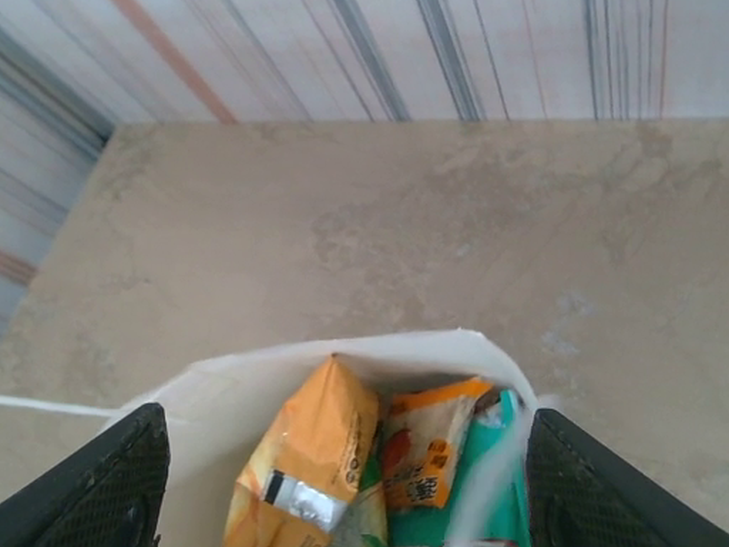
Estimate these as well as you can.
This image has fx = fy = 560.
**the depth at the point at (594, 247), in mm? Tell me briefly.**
I'd say 494 millimetres.

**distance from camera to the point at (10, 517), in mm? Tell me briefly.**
61 millimetres from the camera.

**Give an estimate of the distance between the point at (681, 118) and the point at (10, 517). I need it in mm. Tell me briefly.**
About 582 millimetres apart.

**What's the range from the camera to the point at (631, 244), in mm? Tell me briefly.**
Close to 483 millimetres.

